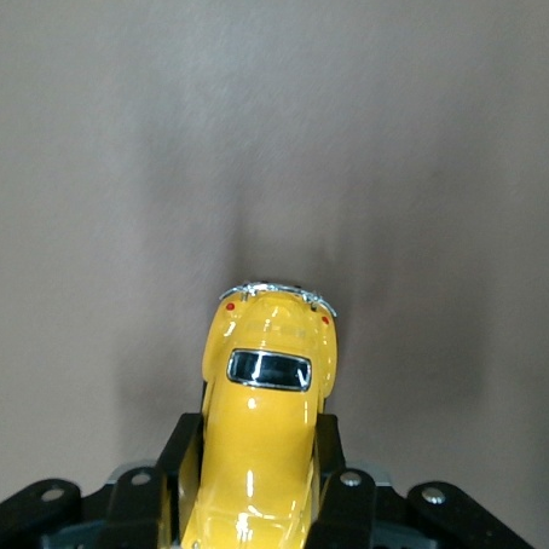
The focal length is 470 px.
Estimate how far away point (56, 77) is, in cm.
16.2
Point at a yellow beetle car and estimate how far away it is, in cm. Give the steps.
Pixel: (271, 350)
Endpoints: (203, 413), (314, 426)
Size in the image = √((314 - 203)² + (426 - 413)²) = 112 px
Actual size ≈ 3.6 cm
Depth = focal length × actual size / size in the image = 470 × 3.6 / 112 = 15.1 cm
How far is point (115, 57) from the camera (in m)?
0.16
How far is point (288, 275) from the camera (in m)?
0.17
